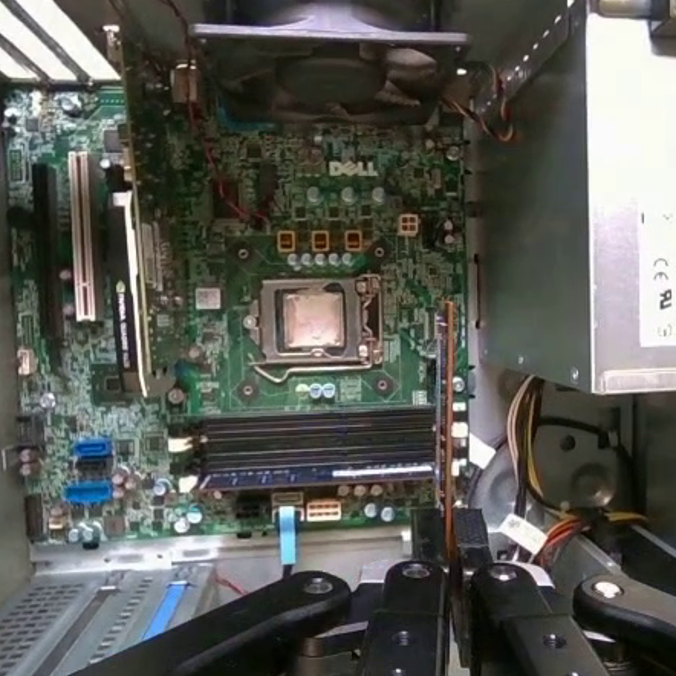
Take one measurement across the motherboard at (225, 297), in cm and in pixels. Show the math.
Actual span ≈ 24.4 cm
Endpoints: (14, 299), (464, 295)
Span in the image = √((464 − 14)² + (299 − 295)²) = 450 px
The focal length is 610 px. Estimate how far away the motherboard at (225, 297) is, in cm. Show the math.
Depth = focal length × actual span ÷ span in the image = 610 × 24.4 ÷ 450 = 33.1 cm
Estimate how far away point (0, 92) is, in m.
0.312
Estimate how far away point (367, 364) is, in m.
0.341
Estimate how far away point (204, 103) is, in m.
0.317
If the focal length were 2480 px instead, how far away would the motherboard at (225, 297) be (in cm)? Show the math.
Depth = focal length × actual span ÷ span in the image = 2480 × 24.4 ÷ 450 = 134.5 cm
